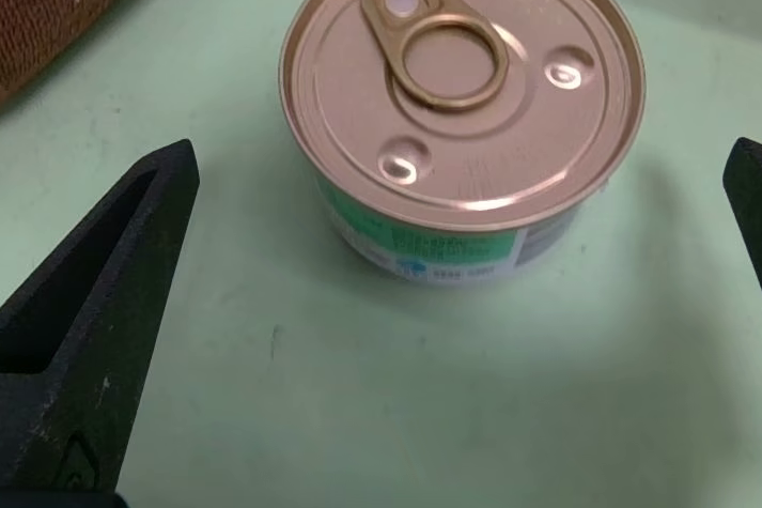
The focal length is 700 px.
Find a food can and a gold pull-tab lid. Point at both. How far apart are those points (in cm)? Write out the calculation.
Food can: at (462, 67), depth ≈ 12.9 cm
Gold pull-tab lid: at (409, 6), depth ≈ 13.4 cm
Offset across the image ≈ 1.6 cm
Depth offset = 13.4 - 12.9 = 0.5 cm
Straight-line distance = √(offset across the image² + depth offset²) = √(1.6² + 0.5²) = 1.7 cm
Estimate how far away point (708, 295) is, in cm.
14.6
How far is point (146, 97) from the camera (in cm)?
17.0
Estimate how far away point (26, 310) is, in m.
0.08
